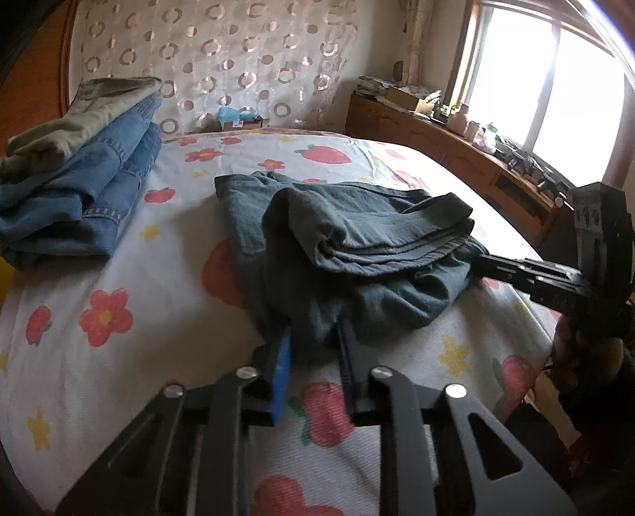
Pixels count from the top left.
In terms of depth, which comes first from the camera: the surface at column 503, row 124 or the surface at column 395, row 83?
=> surface at column 503, row 124
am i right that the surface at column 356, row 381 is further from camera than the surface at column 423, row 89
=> No
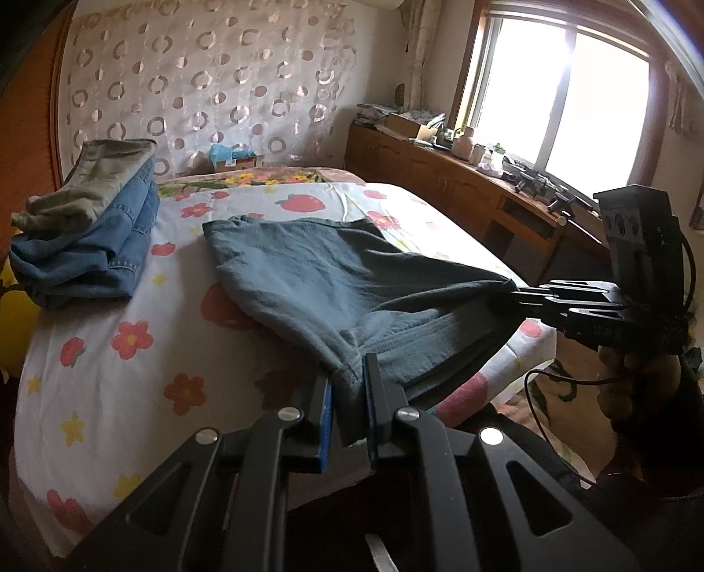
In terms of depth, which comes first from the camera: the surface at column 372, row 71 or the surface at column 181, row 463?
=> surface at column 181, row 463
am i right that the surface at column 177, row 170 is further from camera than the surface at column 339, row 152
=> No
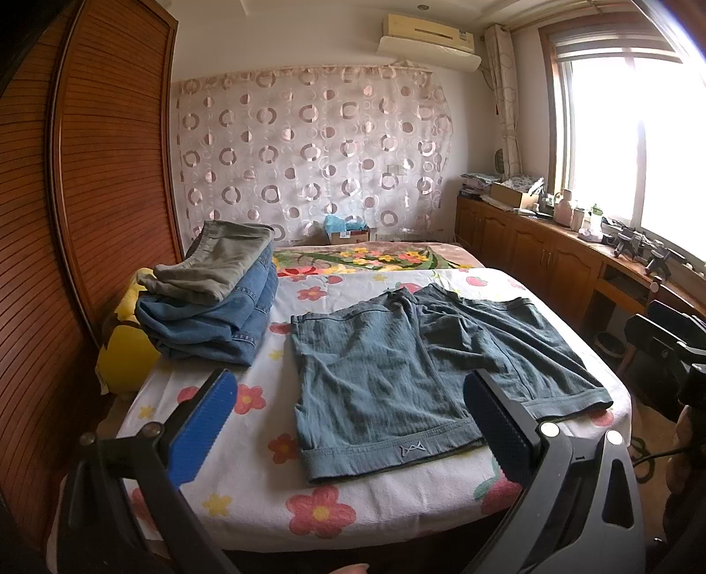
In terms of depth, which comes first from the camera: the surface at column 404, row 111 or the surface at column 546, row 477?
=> surface at column 546, row 477
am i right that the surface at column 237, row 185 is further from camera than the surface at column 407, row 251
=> Yes
